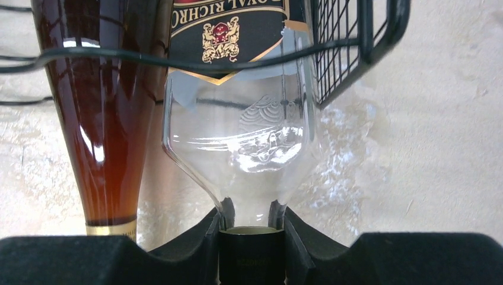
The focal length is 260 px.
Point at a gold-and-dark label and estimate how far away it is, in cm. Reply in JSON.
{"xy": [228, 31], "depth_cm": 12.3}
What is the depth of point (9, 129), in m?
0.213
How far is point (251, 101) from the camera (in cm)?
12.8
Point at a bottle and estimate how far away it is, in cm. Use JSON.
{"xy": [105, 88], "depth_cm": 14.4}
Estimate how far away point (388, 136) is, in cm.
19.7
